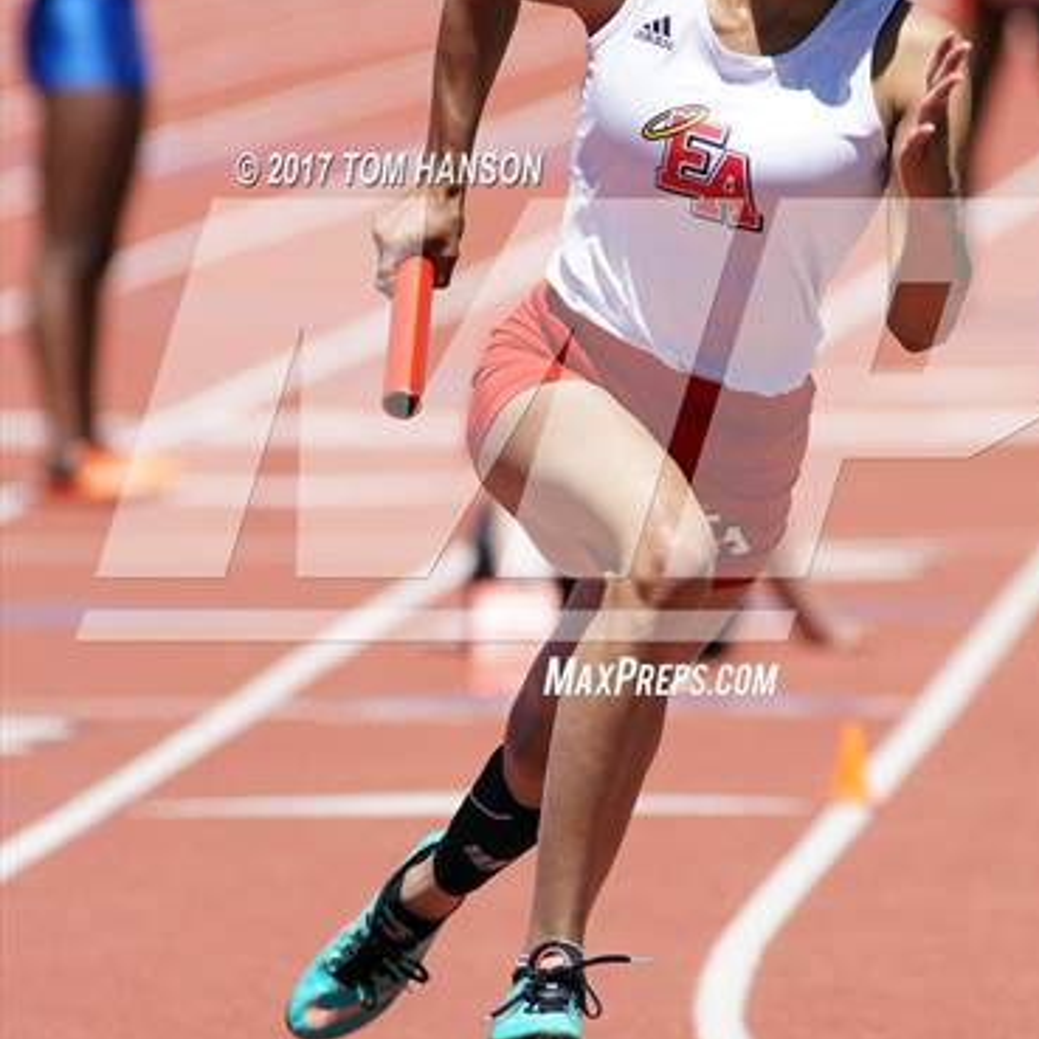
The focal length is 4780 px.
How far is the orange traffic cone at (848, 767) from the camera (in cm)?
1076.6
